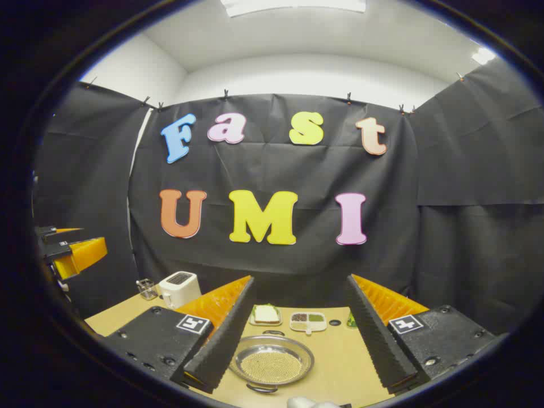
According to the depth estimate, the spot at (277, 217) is 94.0 centimeters from the camera.
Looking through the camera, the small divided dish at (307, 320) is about 63.6 centimeters away.
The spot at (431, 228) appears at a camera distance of 70.4 centimeters.
